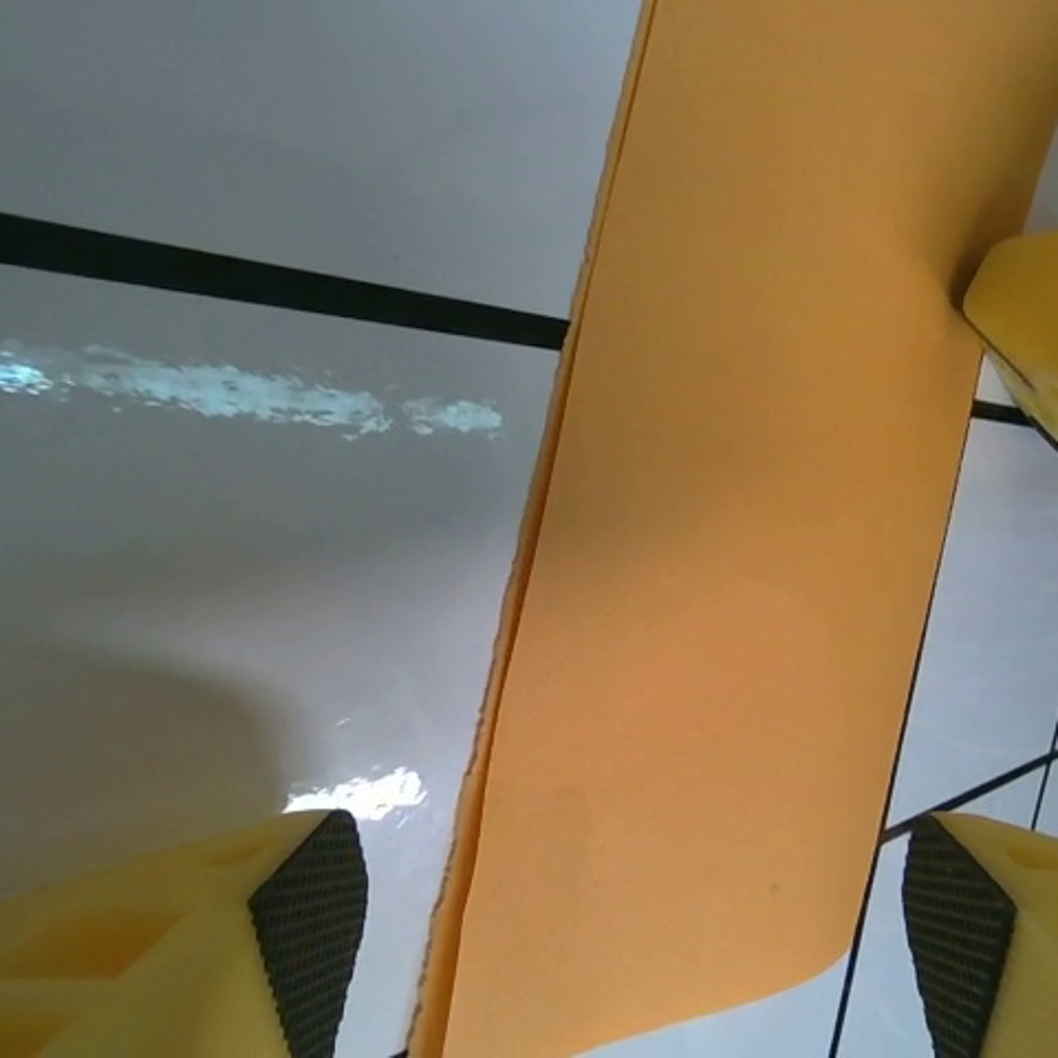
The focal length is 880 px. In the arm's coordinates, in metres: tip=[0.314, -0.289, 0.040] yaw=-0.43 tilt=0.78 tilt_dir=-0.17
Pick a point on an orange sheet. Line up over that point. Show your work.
Orange sheet: at (818, 166)
Going straight down, the gripper lands at: (473, 745)
Offset right in the image: about 0.067 m
Offset up in the image: about 0.076 m
Image right, in the arm's axes = (cos(yaw), sin(yaw)) = (cos(-0.43), sin(-0.43)) = (0.909, -0.417)
Image up, in the arm's axes = (-sin(yaw), cos(yaw)) = (0.417, 0.909)
Move = offset right * image right + offset up * image up = 0.067 * (0.909, -0.417) + 0.076 * (0.417, 0.909) = (0.093, 0.041) m
New position = tip + move = (0.314, -0.289) + (0.093, 0.041) = (0.407, -0.248) m
Length of the move = sqrt(0.093^2 + 0.041^2) = 0.102 m
Lined up already (within 0.02 m)? 0.102 >= 0.02, so no
